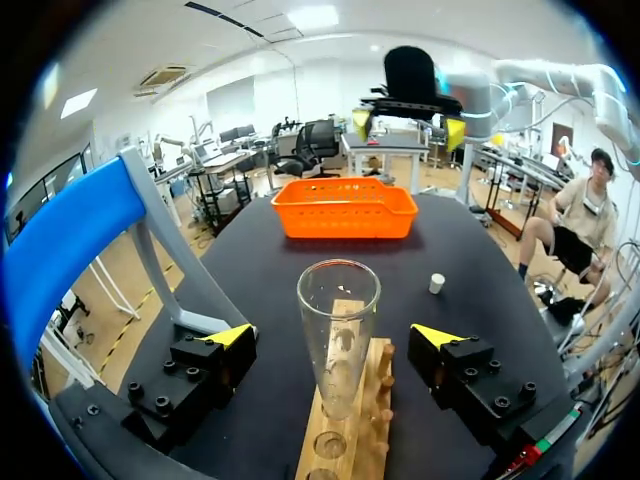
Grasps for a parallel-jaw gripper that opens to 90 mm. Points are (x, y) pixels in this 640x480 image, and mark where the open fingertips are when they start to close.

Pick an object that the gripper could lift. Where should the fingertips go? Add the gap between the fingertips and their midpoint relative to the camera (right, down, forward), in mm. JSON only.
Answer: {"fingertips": [[423, 283], [446, 292]], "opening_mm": 42, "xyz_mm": [166, 60, 304]}

